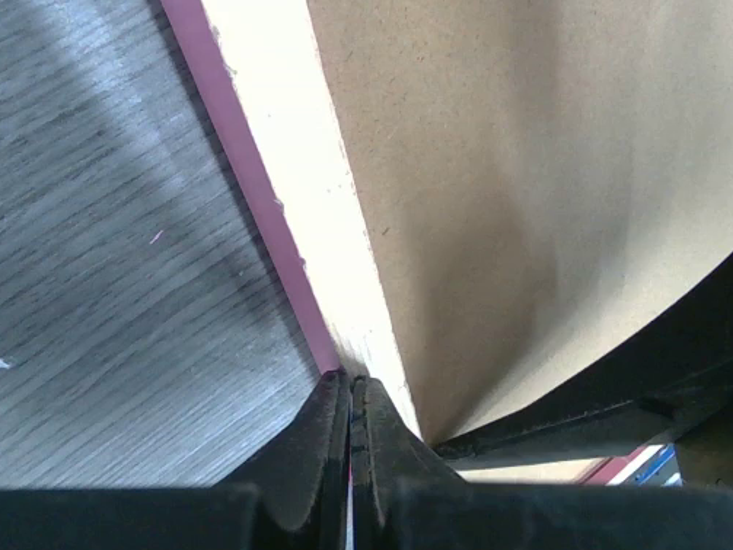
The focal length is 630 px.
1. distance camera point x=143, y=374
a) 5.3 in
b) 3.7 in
a
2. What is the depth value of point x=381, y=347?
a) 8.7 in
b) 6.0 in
b
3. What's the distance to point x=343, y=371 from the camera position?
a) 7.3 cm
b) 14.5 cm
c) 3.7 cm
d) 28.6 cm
b
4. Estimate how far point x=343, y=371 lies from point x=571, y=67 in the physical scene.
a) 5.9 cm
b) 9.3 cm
b
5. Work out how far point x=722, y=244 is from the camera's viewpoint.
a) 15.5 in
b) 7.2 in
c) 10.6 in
c
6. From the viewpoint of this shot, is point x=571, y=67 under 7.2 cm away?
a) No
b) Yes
a
